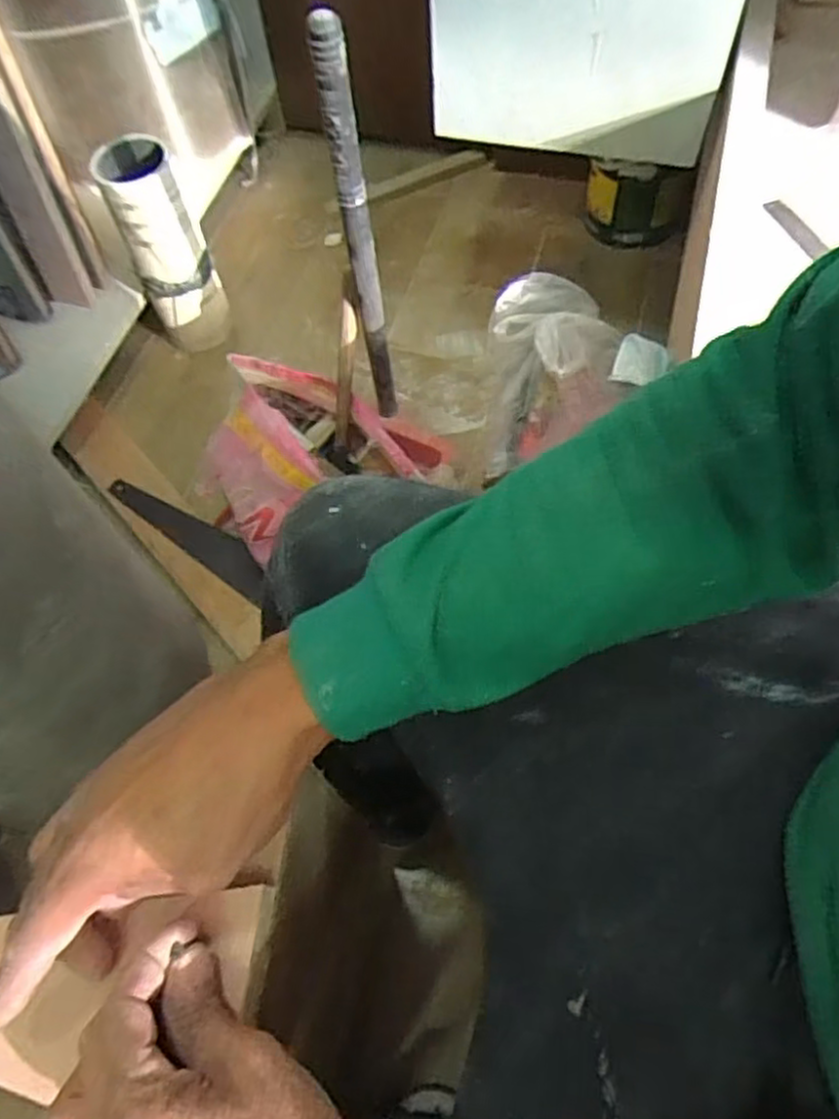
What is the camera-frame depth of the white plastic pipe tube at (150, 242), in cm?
111.0
